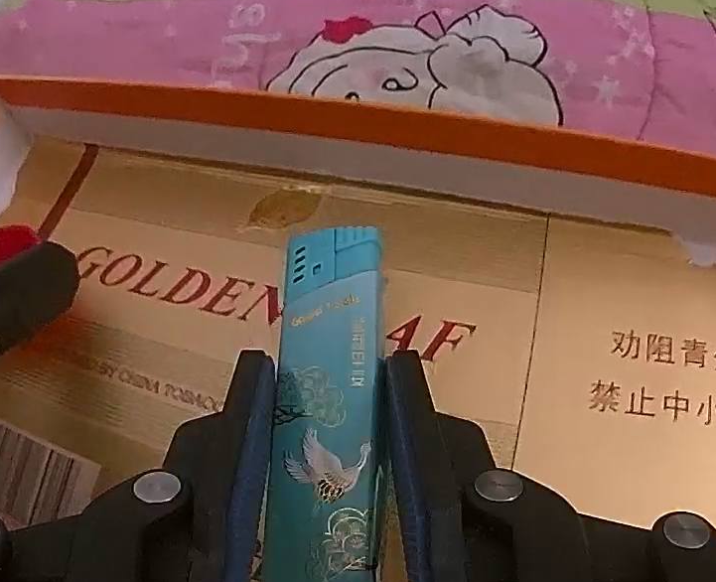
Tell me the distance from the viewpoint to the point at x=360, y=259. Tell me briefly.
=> 135 mm from the camera.
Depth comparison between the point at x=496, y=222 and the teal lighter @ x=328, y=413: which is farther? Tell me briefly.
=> The point at x=496, y=222, by depth.
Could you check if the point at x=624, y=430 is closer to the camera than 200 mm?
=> yep
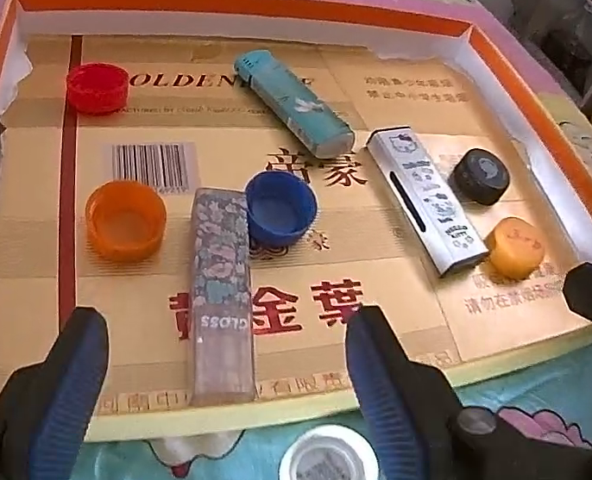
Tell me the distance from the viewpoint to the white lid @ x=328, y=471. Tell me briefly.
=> 161 mm from the camera.
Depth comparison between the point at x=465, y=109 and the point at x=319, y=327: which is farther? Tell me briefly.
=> The point at x=465, y=109, by depth.
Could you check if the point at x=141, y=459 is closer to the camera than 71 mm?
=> nope
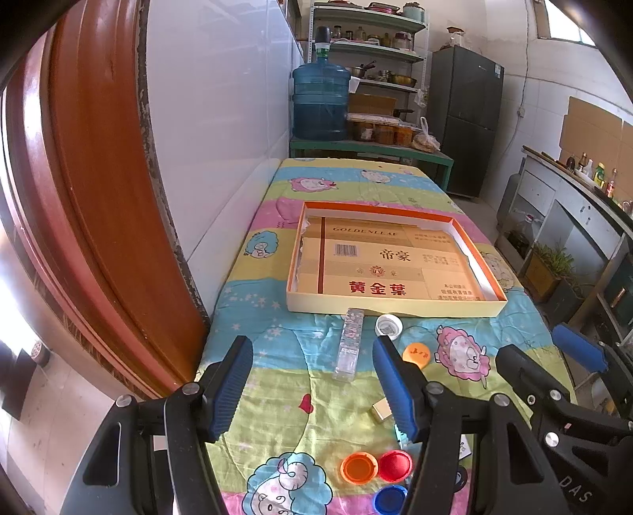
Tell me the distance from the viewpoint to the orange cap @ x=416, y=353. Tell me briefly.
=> 229 mm from the camera.
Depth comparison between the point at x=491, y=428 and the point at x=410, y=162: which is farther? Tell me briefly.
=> The point at x=410, y=162, by depth.
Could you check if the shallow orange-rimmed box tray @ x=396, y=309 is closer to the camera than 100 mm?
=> nope
